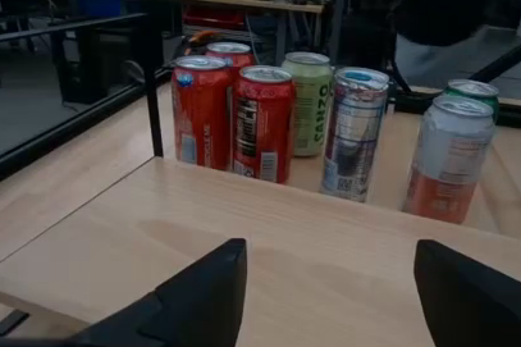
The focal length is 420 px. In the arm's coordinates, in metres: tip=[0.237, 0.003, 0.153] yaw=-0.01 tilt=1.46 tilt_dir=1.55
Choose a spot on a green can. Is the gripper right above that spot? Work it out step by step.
Green can: pixel (478, 90)
Where the gripper would land: below the image
Offset right in the image ≈ 0.178 m
Offset up in the image ≈ 0.338 m
Image right, in the arm's axes = (cos(yaw), sin(yaw)) = (cos(-0.01), sin(-0.01)) = (1.000, -0.010)
Image up, in the arm's axes = (-sin(yaw), cos(yaw)) = (0.010, 1.000)
Move = offset right * image right + offset up * image up = 0.178 * (1.000, -0.010) + 0.338 * (0.010, 1.000) = (0.181, 0.336) m
Target = tip + move = (0.237, 0.003) + (0.181, 0.336) = (0.418, 0.339) m
Distance to move = sqrt(0.181^2 + 0.336^2) = 0.382 m
Lined up (within 0.02 m)? 0.382 >= 0.02, so no
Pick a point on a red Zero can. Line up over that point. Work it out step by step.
Red Zero can: pixel (264, 87)
Where the gripper would land: below the image
Offset right in the image ≈ -0.041 m
Offset up in the image ≈ 0.317 m
Image right, in the arm's axes = (cos(yaw), sin(yaw)) = (cos(-0.01), sin(-0.01)) = (1.000, -0.010)
Image up, in the arm's axes = (-sin(yaw), cos(yaw)) = (0.010, 1.000)
Move = offset right * image right + offset up * image up = -0.041 * (1.000, -0.010) + 0.317 * (0.010, 1.000) = (-0.038, 0.317) m
Target = tip + move = (0.237, 0.003) + (-0.038, 0.317) = (0.199, 0.320) m
Distance to move = sqrt((-0.038)^2 + 0.317^2) = 0.319 m
Lined up before the move (within 0.02 m)? 0.319 >= 0.02, so no
